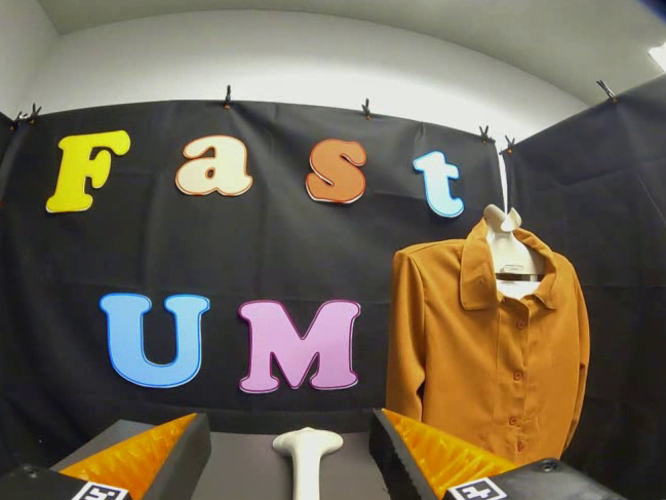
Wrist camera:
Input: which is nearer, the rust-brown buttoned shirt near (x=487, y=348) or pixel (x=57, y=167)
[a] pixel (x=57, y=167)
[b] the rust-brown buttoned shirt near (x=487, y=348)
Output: [b]
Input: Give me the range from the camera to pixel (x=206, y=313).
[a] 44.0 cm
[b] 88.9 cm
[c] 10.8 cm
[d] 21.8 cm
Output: [b]
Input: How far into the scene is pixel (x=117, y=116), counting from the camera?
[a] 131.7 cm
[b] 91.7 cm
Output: [b]
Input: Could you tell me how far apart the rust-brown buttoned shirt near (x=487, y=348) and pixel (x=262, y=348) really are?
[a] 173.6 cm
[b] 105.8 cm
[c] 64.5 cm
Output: [c]
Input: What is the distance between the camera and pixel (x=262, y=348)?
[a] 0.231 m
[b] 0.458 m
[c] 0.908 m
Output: [c]
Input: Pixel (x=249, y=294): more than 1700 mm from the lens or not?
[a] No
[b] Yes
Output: [a]
